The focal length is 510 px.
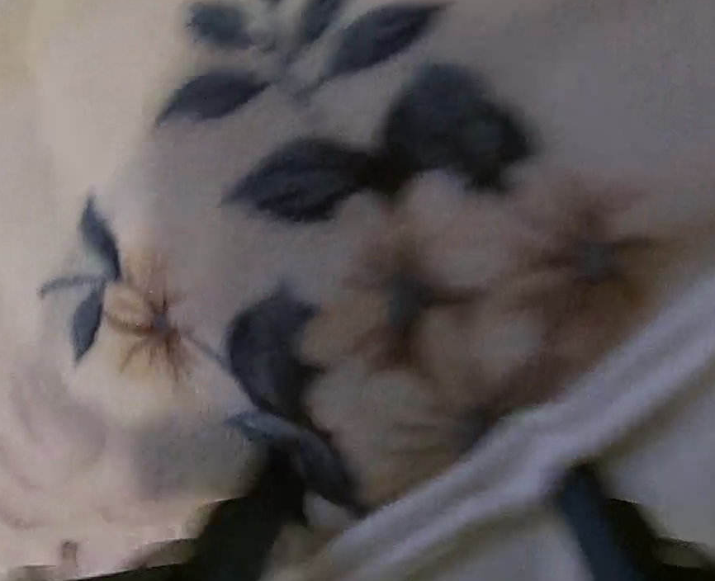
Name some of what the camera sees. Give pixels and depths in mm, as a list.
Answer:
- floral bedspread (104,105): 119 mm

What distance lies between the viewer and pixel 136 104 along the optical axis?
0.117 meters

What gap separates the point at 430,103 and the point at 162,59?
0.071 meters

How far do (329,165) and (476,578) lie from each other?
105 mm

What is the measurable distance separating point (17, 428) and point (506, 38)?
0.172m

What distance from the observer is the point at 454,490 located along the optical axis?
0.353 ft

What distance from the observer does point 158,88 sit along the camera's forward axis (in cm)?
11.6

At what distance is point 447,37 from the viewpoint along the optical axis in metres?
0.104

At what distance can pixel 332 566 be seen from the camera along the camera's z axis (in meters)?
0.111

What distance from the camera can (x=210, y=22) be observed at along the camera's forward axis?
113mm

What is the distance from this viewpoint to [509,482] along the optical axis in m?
0.106

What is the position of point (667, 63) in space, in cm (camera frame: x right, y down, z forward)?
(7.1, -5.6, 9.5)

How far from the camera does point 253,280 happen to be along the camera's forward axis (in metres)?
0.114

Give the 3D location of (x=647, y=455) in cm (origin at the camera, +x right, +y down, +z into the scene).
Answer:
(7.1, 4.1, 10.6)

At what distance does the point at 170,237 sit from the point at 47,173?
50 mm
